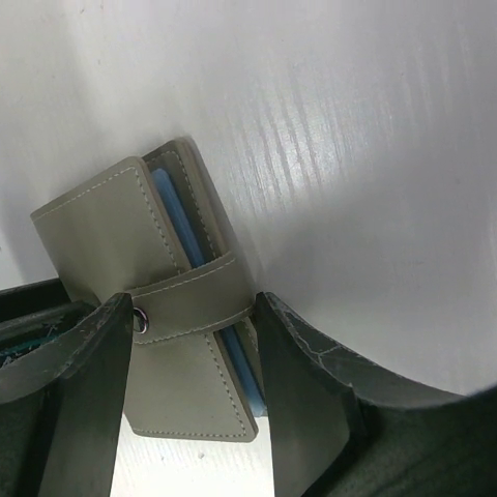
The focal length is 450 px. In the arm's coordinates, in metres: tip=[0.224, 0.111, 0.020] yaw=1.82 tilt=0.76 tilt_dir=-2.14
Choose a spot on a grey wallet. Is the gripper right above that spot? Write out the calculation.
Grey wallet: at (116, 245)
Spot straight below the gripper: (192, 300)
Gap right in the picture ≈ -0.033 m
Gap up in the picture ≈ 0.013 m
Picture right, in the arm's axes = (cos(yaw), sin(yaw)) = (cos(1.82), sin(1.82)) = (-0.247, 0.969)
Picture up, in the arm's axes = (-sin(yaw), cos(yaw)) = (-0.969, -0.247)
Move = gap right × picture right + gap up × picture up = -0.033 × (-0.247, 0.969) + 0.013 × (-0.969, -0.247) = (-0.004, -0.035) m
Target = tip + move = (0.224, 0.111) + (-0.004, -0.035) = (0.220, 0.076) m
Distance to move = √((-0.004)² + (-0.035)²) = 0.035 m
Lined up (within 0.02 m)? 0.035 ≥ 0.02, so no
